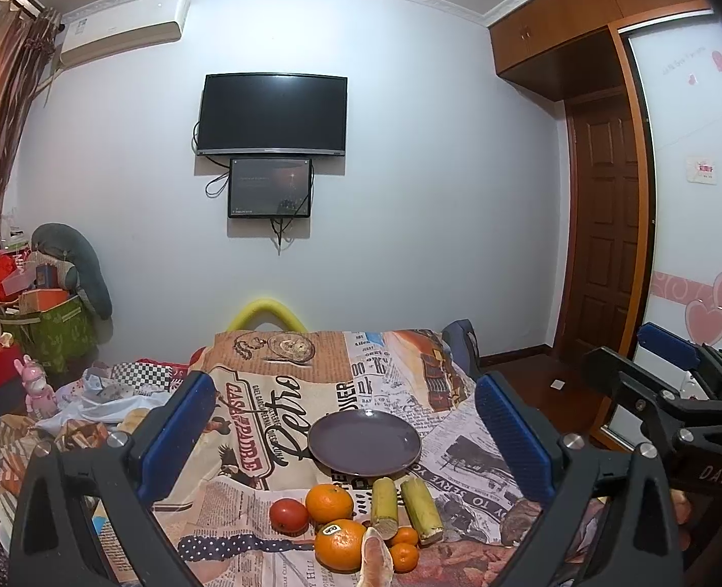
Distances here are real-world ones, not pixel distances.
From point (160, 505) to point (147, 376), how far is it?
2.140ft

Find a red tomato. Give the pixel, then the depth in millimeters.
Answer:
(288, 516), 306 millimeters

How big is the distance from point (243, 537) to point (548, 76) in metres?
2.486

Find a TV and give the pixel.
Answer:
(272,114)

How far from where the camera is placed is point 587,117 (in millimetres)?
1540

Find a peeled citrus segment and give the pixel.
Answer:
(374, 569)

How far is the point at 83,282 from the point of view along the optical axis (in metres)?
1.086

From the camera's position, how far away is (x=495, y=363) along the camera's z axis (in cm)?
208.2

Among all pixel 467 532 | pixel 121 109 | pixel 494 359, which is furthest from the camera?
pixel 494 359

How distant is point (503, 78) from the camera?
1624mm

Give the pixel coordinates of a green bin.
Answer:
[53, 333]

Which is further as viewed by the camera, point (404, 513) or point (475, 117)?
point (475, 117)

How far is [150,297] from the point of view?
134.3 centimetres

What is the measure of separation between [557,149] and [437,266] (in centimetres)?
143.5

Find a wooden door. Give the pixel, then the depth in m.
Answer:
(599, 241), 1.690 m

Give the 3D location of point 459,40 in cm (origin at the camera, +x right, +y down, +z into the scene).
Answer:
(67.2, -164.3, 147.3)

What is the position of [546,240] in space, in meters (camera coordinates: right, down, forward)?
(1.384, -0.378, 2.003)

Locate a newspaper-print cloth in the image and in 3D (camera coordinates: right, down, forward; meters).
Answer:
(264, 414), at (-0.188, 0.240, 0.565)

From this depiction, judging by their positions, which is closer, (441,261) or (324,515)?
(324,515)

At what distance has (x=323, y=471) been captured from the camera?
1.423ft

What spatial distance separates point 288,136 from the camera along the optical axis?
1317mm

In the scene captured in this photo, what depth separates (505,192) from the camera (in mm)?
1805

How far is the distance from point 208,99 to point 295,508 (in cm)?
159.8
